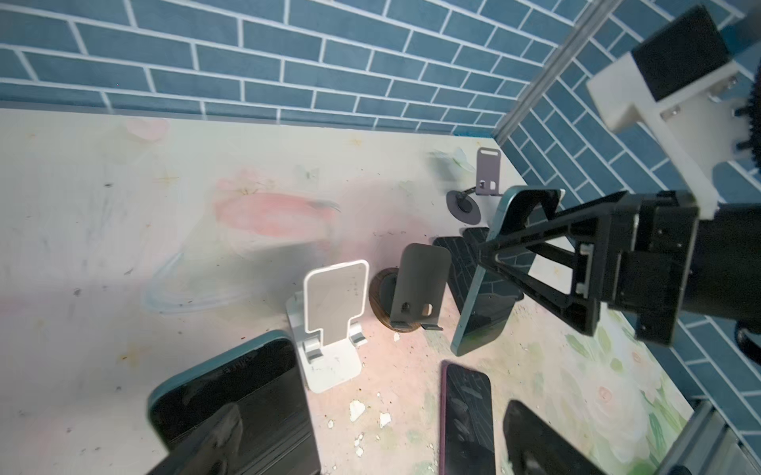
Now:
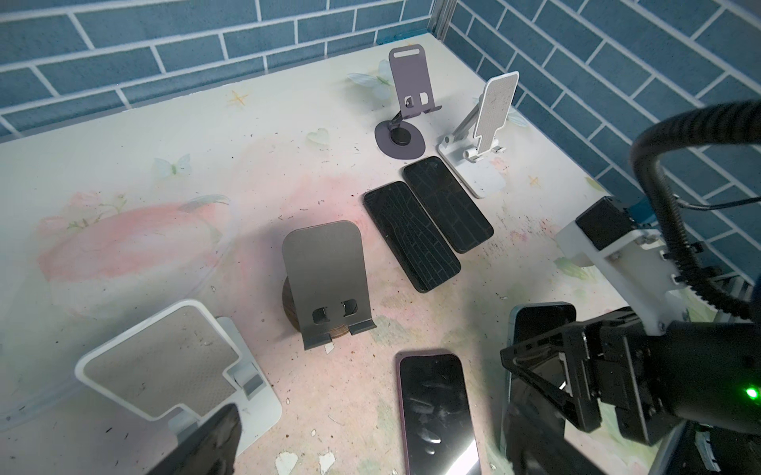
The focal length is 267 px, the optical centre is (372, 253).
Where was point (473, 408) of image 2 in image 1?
[494, 422]
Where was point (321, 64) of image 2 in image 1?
[414, 136]
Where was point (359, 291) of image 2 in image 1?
[437, 301]
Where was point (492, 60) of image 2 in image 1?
[536, 173]
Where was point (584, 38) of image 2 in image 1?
[610, 181]
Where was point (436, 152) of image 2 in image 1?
[488, 225]
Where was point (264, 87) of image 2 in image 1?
[374, 139]
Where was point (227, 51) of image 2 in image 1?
[356, 108]
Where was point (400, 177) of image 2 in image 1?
[460, 234]
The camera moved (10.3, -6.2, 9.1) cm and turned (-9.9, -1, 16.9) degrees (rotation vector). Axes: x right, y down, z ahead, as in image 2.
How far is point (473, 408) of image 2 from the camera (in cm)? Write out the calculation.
Match in image 1: (494, 422)
Lens distortion: small, but non-square pixels can throw off triangulation
Depth by eye: about 27.9 cm
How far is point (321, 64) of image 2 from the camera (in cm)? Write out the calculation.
Match in image 1: (414, 136)
Lens distortion: small, but non-square pixels can throw off triangulation
Depth by eye: about 46.5 cm
